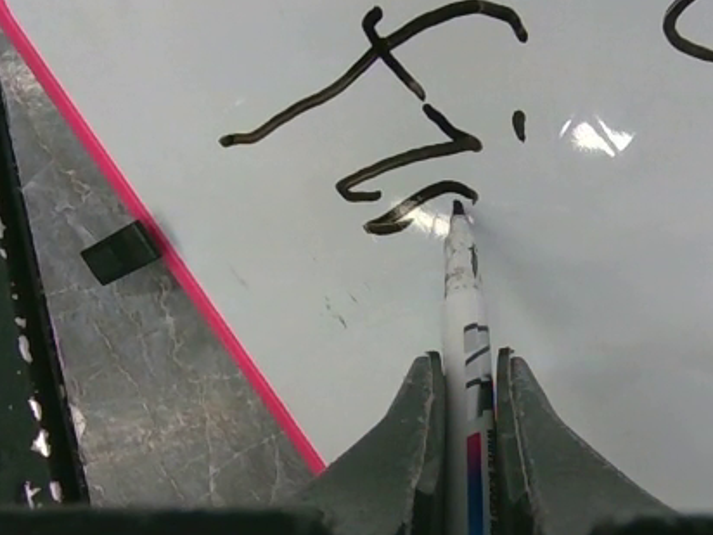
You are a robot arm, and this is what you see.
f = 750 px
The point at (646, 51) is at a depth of 15.2 cm.
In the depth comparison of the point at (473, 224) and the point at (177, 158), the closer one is the point at (473, 224).
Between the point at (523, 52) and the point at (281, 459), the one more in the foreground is the point at (523, 52).
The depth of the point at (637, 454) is 18.8 cm.
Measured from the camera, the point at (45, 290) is 27.4 cm away.
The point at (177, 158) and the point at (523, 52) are 11.2 cm apart.
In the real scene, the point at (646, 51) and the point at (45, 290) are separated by 21.2 cm, point to point.
